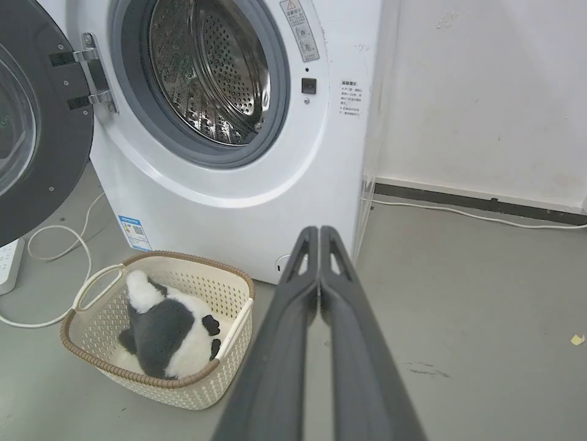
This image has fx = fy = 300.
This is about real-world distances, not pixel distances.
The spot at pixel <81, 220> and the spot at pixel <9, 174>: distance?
574 millimeters

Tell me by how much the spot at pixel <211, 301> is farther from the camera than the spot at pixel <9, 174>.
161 millimeters

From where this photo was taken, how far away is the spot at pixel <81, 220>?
1031 millimeters

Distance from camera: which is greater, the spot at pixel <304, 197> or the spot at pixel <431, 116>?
the spot at pixel <431, 116>

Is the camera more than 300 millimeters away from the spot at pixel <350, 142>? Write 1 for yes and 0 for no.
1

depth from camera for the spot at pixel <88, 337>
558 millimeters

